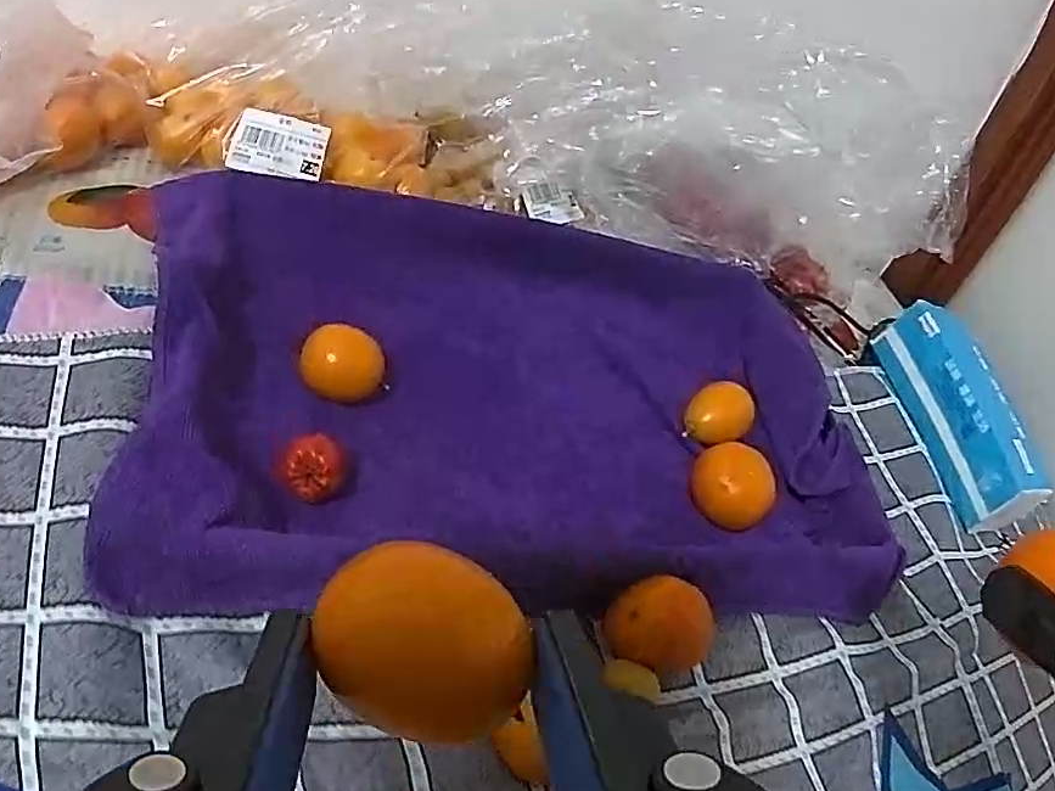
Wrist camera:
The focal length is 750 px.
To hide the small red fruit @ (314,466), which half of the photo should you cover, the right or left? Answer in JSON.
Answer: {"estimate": "left"}
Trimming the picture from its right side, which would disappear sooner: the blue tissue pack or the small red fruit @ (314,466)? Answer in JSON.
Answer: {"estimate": "the blue tissue pack"}
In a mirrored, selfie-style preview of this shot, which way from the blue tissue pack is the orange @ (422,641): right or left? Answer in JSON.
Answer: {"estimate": "right"}
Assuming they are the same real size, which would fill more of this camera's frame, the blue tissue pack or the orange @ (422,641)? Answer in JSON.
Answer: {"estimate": "the orange"}
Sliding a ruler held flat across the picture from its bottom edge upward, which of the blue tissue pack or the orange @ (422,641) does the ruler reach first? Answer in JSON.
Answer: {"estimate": "the orange"}
